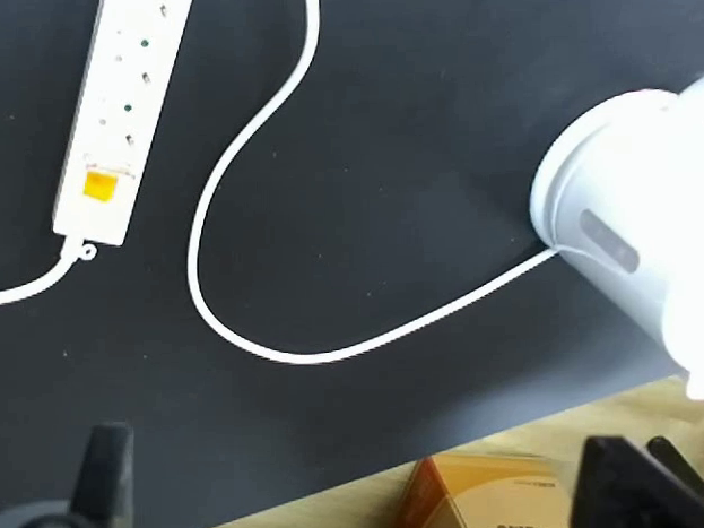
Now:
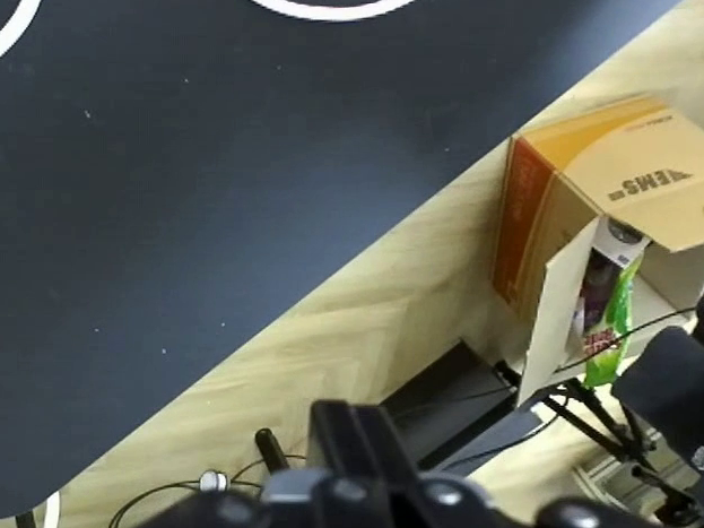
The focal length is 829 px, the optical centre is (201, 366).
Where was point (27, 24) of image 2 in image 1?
[46, 287]
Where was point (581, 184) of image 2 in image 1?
[464, 514]
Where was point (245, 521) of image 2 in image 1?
on the gripper
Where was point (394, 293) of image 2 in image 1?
out of view
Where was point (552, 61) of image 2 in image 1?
[416, 434]
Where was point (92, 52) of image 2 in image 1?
[85, 317]
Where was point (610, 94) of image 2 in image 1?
[513, 448]
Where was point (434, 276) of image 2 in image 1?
out of view
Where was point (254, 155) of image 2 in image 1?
[178, 422]
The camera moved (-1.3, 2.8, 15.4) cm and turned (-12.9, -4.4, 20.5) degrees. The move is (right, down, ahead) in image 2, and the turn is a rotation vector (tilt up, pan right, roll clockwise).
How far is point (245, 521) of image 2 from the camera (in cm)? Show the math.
In image 1: it moves with the camera, so can't triangulate
Depth ≈ 11.9 cm
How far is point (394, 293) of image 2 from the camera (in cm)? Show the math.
In image 1: out of view, so can't triangulate
Depth ≈ 181.1 cm
